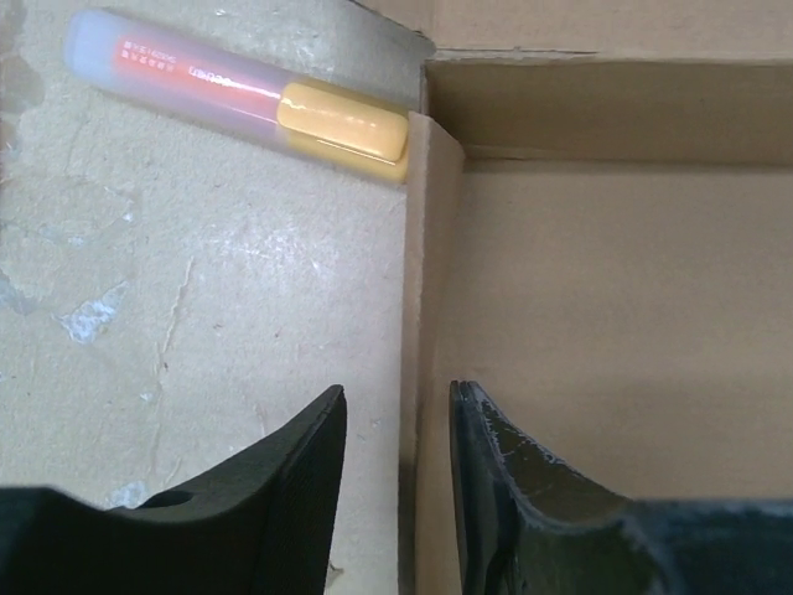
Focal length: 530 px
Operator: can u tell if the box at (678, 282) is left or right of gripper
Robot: Right.
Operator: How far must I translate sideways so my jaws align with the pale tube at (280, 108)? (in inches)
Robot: Left by 1.6 in.
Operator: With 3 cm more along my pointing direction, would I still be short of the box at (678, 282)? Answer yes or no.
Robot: Yes.
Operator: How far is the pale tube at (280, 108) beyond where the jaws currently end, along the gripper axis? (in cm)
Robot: Approximately 7.5 cm.
